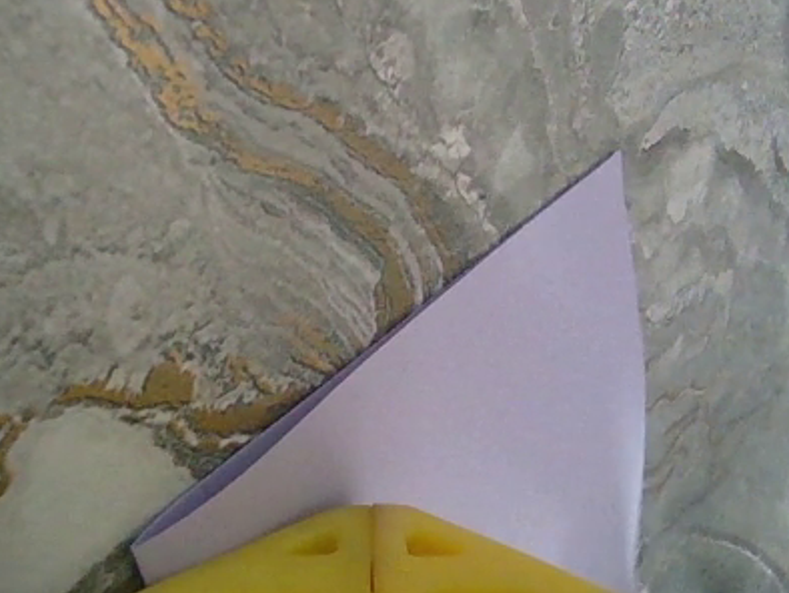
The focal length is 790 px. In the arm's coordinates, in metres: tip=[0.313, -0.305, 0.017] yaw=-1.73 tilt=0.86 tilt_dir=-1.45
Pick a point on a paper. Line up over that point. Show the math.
Paper: at (491, 417)
Spot straight below the gripper: (345, 541)
Gap right in the picture ≈ 0.032 m
Gap up in the picture ≈ 0.005 m
Picture right, in the arm's axes = (cos(yaw), sin(yaw)) = (cos(-1.73), sin(-1.73)) = (-0.159, -0.987)
Picture up, in the arm's axes = (-sin(yaw), cos(yaw)) = (0.987, -0.159)
Move = gap right · picture right + gap up · picture up = 0.032 · (-0.159, -0.987) + 0.005 · (0.987, -0.159) = (0.000, -0.032) m
New position = tip + move = (0.313, -0.305) + (0.000, -0.032) = (0.313, -0.337) m
Length of the move = √(0.000² + (-0.032)²) = 0.032 m
Lined up before the move (within 0.02 m)? 0.032 ≥ 0.02, so no
